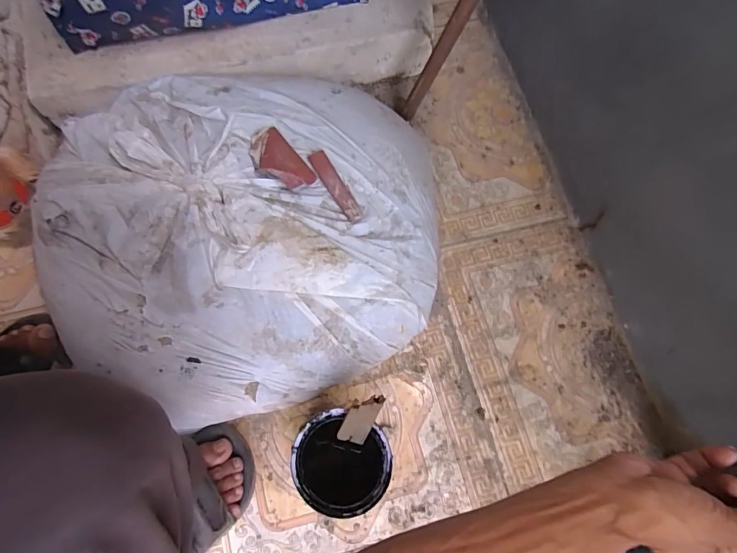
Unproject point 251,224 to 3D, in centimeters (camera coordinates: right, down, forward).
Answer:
(-14.2, -6.1, 49.4)

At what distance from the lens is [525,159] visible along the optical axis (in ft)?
2.32

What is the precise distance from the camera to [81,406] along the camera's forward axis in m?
0.16

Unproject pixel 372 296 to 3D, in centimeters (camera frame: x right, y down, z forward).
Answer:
(0.2, 2.4, 49.6)

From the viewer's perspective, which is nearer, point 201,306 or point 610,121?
point 201,306

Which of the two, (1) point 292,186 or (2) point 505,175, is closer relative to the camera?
(1) point 292,186

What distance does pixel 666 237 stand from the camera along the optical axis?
0.54 metres

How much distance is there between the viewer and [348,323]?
0.50 m

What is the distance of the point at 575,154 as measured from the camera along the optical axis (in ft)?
2.17

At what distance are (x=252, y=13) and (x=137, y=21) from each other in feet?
0.51

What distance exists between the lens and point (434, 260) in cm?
53.7

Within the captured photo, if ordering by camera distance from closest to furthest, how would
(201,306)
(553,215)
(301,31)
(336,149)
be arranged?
(201,306) < (336,149) < (301,31) < (553,215)

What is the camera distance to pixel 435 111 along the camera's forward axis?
0.71 metres

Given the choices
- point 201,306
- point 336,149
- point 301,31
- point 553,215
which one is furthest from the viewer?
point 553,215

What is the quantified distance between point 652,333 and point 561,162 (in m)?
0.28

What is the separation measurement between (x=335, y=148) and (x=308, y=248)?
0.469 feet

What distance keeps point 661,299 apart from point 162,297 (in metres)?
0.61

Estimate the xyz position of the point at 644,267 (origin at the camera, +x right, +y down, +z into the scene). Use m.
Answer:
(0.347, -0.011, 0.578)

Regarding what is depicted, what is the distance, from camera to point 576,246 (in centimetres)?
67.4

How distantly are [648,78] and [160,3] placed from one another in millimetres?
594

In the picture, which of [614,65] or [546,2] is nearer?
[614,65]

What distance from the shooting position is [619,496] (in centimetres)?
31.5
